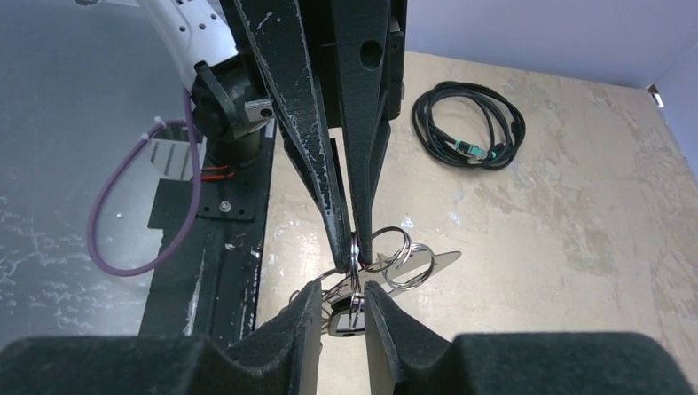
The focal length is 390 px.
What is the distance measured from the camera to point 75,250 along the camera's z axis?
40.6cm

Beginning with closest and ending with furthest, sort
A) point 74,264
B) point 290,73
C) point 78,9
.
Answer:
point 290,73 → point 74,264 → point 78,9

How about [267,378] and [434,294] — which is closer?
[267,378]

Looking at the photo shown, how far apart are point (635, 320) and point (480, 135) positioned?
329 mm

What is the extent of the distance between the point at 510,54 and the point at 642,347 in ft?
2.604

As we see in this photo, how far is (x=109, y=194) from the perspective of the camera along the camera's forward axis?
1.454ft

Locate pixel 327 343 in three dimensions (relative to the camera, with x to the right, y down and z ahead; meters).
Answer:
(-0.023, 0.158, 0.412)

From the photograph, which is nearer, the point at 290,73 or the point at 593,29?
the point at 290,73

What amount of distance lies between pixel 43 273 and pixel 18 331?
57 mm

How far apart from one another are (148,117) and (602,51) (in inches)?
30.96

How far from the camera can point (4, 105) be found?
18.72 inches

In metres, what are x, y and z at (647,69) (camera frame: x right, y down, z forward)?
(0.589, -0.252, 0.759)

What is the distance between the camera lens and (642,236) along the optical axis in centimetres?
57.0

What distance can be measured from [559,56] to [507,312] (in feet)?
1.717

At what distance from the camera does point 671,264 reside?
1.814 ft

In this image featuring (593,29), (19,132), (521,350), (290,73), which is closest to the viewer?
(521,350)

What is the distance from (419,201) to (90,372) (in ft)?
1.669

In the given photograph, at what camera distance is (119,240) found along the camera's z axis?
42.0 centimetres

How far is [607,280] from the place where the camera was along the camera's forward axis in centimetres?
51.9

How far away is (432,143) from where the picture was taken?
0.561 meters

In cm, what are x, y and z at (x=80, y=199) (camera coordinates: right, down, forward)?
(-30.6, 0.2, 43.4)

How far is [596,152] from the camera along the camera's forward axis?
64.2 cm
